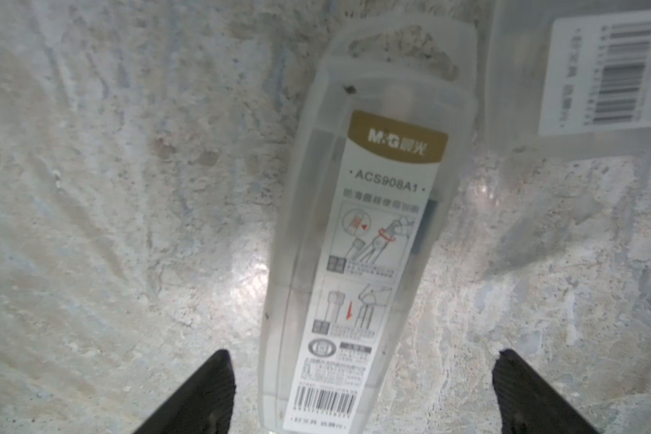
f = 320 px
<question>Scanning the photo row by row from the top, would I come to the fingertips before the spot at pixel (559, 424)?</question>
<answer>yes</answer>
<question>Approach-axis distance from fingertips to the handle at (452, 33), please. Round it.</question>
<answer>around 0.03 m</answer>
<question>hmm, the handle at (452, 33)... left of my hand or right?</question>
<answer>right</answer>
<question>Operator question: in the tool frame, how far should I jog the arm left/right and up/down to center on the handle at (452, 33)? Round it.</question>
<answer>0.03 m to the right, 0.08 m up</answer>
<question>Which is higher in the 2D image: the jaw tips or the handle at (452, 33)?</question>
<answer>the handle at (452, 33)</answer>
